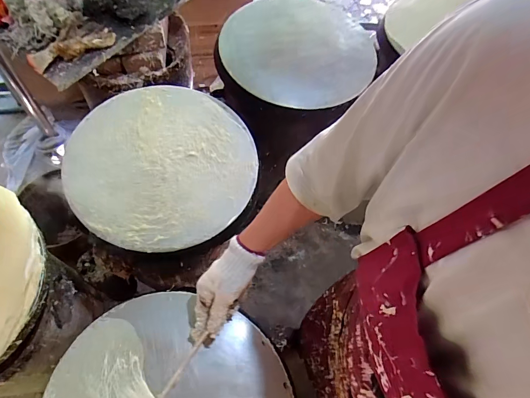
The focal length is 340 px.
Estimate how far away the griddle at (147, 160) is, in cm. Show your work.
Endpoints: (61, 169), (258, 169)
Physical size ≈ 40.4 cm
Apparent size = 258 - 61 = 197 px
Distance = focal length * physical size / apparent size = 340 * 40.4 / 197 = 69.7 cm
